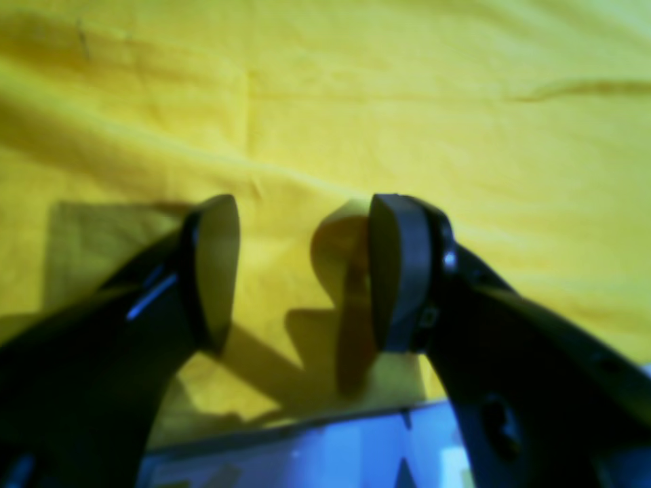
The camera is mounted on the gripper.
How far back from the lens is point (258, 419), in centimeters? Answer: 11.4
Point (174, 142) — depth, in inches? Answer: 4.9
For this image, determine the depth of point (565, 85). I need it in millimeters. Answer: 161
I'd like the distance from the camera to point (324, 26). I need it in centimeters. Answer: 14.5
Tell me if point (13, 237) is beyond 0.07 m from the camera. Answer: yes
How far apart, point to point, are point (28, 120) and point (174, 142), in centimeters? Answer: 4.5
